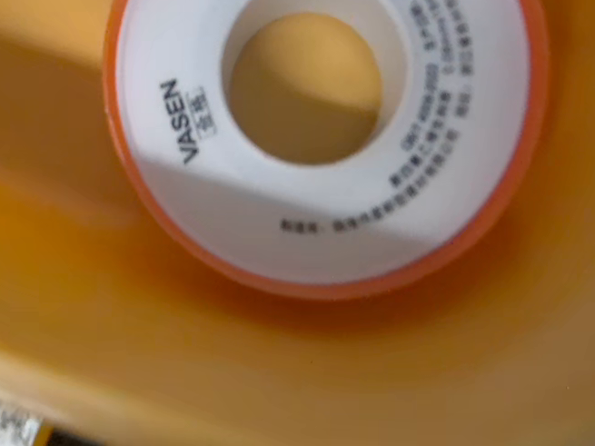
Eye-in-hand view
the surface at (201, 15) camera depth: 10 cm
the surface at (533, 116) depth from viewpoint: 11 cm
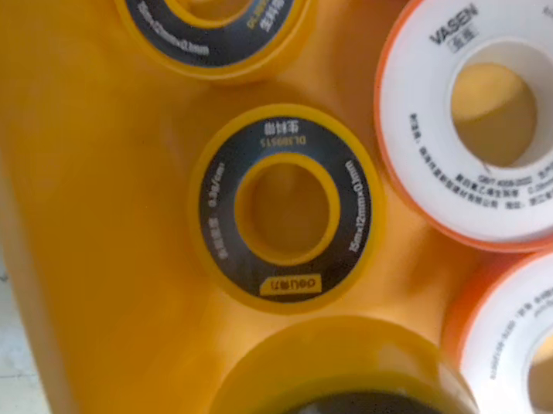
the surface at (412, 407) camera depth: 7 cm
the surface at (469, 58) depth from viewpoint: 13 cm
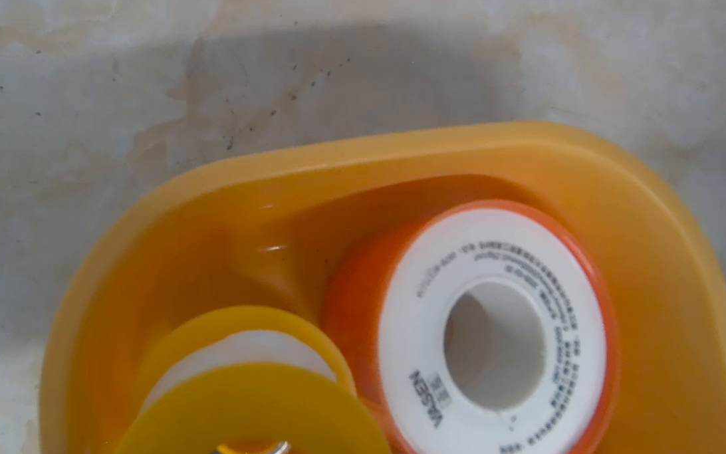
the storage box at pixel (508, 148) camera depth: 12 cm
the surface at (92, 62) depth from viewpoint: 15 cm
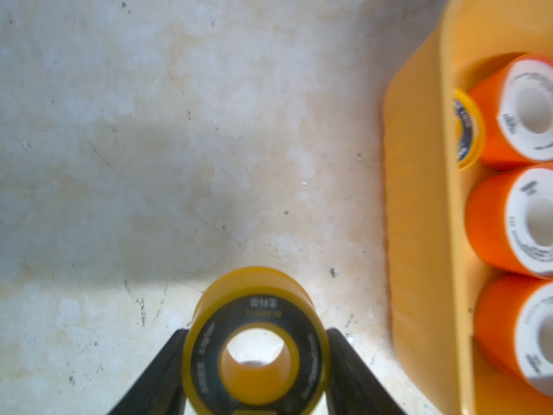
the surface at (68, 166) camera depth: 14 cm
the surface at (34, 231) depth from viewpoint: 14 cm
